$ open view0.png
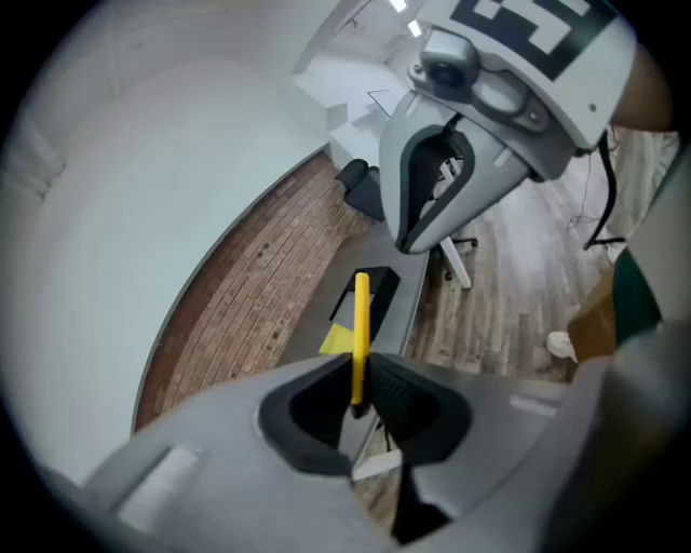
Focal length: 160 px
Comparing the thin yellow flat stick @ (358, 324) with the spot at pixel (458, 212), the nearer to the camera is the spot at pixel (458, 212).
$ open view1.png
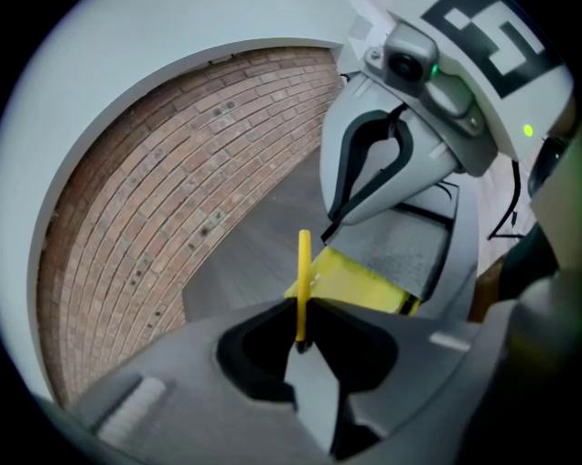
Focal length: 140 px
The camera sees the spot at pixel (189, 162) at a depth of 446 mm.
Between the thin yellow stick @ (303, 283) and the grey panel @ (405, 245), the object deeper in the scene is the grey panel.
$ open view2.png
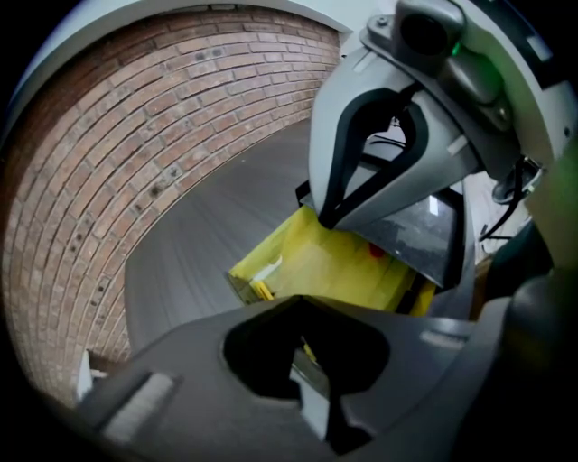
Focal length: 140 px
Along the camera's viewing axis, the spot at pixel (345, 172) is 86 mm out.
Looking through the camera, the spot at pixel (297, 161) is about 384 mm away.
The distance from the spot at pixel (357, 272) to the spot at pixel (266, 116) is 740 mm.
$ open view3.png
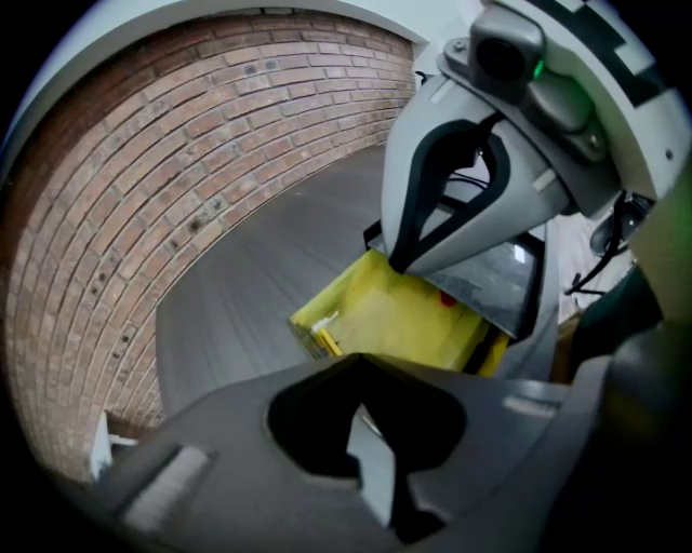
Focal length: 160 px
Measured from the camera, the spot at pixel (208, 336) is 247 mm away.
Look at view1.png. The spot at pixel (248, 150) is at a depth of 574 mm.
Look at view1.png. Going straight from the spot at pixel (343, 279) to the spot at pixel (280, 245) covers 219 mm.
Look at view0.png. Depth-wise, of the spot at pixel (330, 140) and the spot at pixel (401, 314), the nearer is the spot at pixel (401, 314).
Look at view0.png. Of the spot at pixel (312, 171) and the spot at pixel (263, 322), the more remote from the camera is the spot at pixel (312, 171).
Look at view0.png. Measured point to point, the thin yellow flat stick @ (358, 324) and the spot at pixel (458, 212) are 108 mm apart.
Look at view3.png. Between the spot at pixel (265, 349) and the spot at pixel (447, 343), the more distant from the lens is the spot at pixel (265, 349).
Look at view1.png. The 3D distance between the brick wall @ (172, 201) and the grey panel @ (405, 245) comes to 726 mm.
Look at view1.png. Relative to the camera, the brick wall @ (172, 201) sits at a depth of 450 mm.
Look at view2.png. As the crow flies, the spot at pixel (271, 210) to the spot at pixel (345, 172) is 214 mm.
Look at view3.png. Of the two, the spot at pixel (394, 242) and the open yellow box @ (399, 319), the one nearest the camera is the spot at pixel (394, 242).
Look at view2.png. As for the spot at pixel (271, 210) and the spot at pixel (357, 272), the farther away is the spot at pixel (271, 210).
